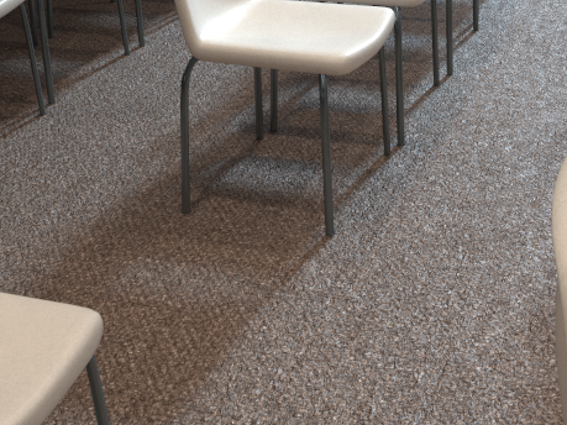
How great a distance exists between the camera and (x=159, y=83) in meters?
3.83

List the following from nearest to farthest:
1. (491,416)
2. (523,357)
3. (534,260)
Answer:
(491,416), (523,357), (534,260)

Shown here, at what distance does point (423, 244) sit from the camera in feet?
9.01

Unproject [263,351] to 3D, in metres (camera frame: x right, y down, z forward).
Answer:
(-0.04, 0.29, 2.38)

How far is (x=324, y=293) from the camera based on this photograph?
2.57 m

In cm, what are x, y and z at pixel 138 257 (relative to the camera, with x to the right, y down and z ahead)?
(-36, 11, 276)

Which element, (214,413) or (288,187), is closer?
(214,413)

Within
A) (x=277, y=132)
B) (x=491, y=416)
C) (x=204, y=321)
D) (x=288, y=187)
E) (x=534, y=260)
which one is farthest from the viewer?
(x=277, y=132)

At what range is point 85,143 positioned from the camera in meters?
3.39

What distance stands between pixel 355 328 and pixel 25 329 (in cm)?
96

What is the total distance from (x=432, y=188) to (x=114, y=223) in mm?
874

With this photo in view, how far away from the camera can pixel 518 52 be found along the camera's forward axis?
3956 millimetres

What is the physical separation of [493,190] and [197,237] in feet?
2.70

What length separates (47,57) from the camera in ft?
11.9

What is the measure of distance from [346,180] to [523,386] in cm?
100

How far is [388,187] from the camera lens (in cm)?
304

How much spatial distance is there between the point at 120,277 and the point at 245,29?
0.75 metres

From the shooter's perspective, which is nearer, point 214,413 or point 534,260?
point 214,413

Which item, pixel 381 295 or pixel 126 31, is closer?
pixel 381 295

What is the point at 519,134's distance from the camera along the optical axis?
331 centimetres

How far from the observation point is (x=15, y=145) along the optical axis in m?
3.41

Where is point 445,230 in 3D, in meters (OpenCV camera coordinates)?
(0.42, 0.04, 2.80)

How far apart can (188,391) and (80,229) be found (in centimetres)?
78
